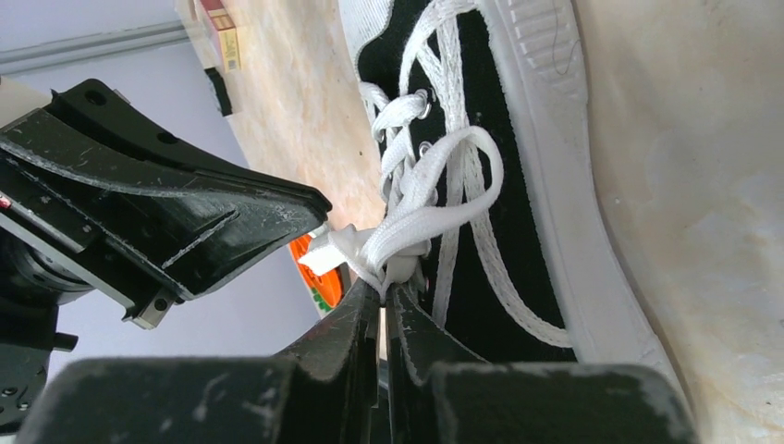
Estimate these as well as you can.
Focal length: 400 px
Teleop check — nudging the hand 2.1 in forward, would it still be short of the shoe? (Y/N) N
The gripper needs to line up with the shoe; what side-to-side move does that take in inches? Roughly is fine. right: 1
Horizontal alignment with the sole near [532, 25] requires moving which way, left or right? right
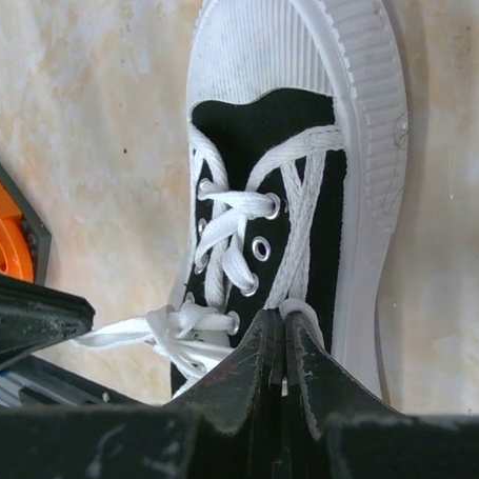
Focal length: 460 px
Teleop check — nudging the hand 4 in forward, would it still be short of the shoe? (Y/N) N
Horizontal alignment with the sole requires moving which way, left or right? right
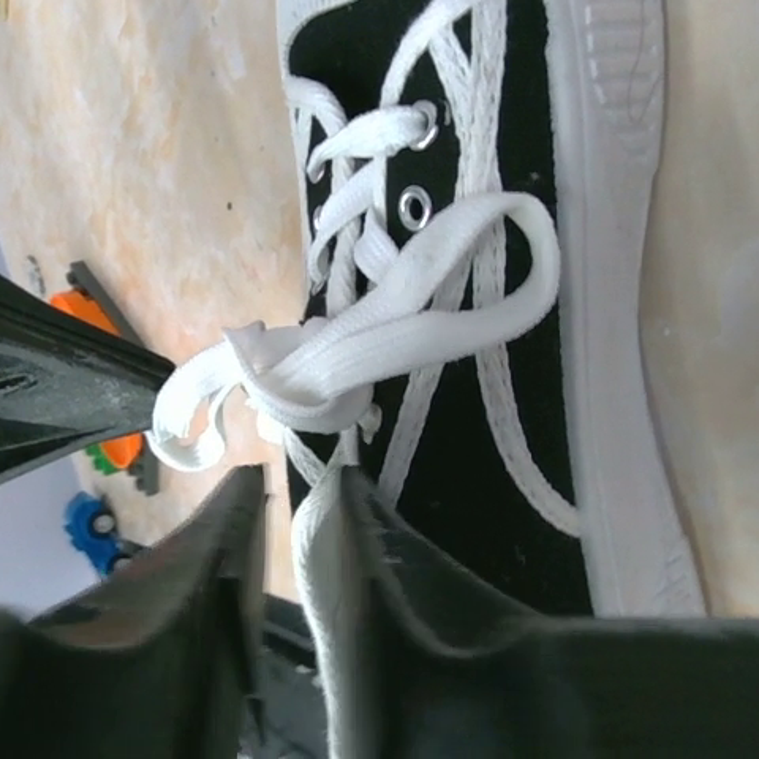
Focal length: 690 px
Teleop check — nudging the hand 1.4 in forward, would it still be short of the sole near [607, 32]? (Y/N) Y
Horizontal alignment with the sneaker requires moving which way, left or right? right
